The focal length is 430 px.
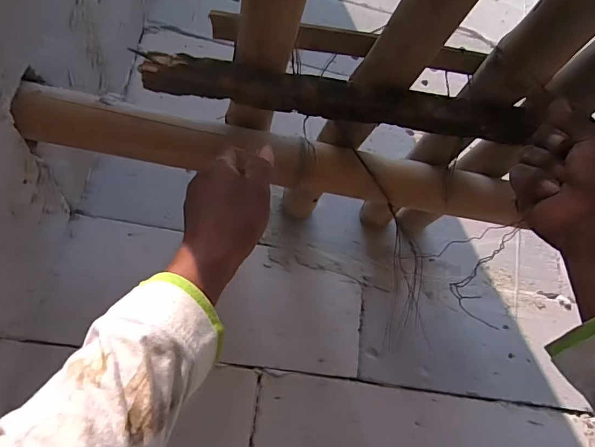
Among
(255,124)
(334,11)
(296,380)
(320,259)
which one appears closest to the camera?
(255,124)

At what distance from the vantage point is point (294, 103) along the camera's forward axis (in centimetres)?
42.3

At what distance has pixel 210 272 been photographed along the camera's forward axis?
285 millimetres

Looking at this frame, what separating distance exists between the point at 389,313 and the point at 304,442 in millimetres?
256

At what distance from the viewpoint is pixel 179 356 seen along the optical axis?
0.240 m

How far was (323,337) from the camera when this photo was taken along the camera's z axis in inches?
28.19

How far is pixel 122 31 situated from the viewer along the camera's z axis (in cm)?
72.9

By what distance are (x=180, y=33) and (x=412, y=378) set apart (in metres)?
0.796

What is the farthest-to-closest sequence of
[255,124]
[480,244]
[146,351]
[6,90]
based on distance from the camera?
[480,244] > [255,124] > [6,90] > [146,351]

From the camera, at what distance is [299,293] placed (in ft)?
2.397

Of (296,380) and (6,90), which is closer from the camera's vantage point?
(6,90)

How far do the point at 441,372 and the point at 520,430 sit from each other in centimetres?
16.9

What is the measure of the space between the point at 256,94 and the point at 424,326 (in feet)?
1.761

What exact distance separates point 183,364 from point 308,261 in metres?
0.515

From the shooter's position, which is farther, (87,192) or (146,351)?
(87,192)

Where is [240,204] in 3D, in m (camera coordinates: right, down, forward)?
(-0.042, -0.014, 0.322)

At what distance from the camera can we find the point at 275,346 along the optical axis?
27.41 inches

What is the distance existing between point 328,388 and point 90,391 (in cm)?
54.0

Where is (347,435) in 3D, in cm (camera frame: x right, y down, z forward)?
(8.0, 33.8, 67.0)

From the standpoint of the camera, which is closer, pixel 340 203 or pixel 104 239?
pixel 104 239

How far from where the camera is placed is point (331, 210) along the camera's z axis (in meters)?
0.777

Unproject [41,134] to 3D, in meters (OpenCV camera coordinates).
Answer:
(-0.276, -0.096, 0.471)

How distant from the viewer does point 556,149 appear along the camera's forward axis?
31.4 centimetres
